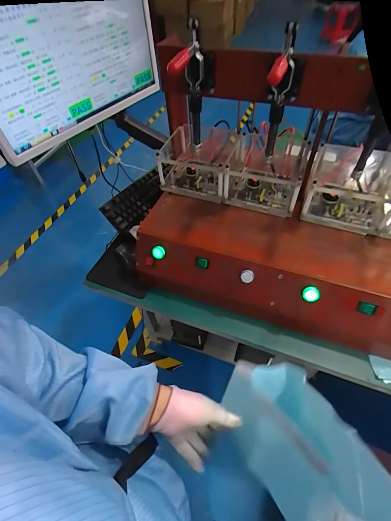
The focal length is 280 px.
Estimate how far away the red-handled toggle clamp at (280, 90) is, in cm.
45.0
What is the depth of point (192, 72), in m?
0.47
